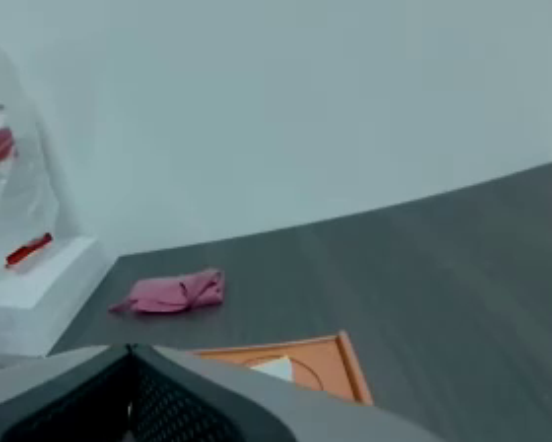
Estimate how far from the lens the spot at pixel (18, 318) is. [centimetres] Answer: 31.7 cm
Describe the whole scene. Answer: A dark grey tabletop stands against a plain pale wall, with a crumpled pink cloth lying on it and an orange tray partly visible at the bottom. On the left there is a white block-like object with a small red item on it and some translucent plastic above. Part of the gripper shows along the lower edge.
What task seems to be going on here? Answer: Possibly moving a cloth to or from a tray.
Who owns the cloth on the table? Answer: The photo can't show who owns it, so I can't tell.
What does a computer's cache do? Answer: It keeps frequently used data close at hand so it can be reached more quickly.
